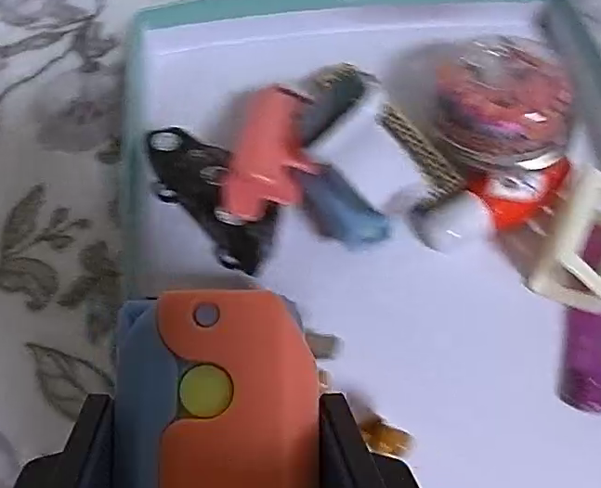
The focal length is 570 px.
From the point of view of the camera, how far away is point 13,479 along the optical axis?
7.85 inches

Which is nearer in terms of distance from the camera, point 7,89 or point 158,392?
point 158,392

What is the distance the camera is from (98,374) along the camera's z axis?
8.64 inches

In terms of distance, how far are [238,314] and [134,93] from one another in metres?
0.17

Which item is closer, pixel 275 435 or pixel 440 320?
pixel 275 435

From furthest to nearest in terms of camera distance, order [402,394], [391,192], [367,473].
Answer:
[402,394] → [391,192] → [367,473]

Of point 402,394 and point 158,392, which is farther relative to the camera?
point 402,394

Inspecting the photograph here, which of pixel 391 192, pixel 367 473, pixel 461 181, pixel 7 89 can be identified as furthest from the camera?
pixel 7 89

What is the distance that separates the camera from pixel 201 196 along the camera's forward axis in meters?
0.22

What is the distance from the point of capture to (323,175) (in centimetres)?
21.7

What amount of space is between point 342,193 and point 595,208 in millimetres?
108

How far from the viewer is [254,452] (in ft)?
0.33

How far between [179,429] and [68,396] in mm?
137

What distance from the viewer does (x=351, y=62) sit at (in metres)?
0.28

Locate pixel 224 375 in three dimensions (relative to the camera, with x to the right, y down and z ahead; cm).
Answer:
(-1.4, 2.5, 10.7)

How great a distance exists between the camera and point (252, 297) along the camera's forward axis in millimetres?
114

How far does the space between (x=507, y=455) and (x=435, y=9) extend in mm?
221

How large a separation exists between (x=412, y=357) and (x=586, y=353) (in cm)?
7.3

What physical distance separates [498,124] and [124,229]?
0.15m

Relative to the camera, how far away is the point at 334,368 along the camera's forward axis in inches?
8.56

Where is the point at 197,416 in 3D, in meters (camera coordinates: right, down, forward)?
(-0.019, 0.033, 0.104)

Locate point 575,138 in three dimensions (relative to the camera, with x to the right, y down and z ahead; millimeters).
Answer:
(140, -53, 262)

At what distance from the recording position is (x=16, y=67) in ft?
0.95
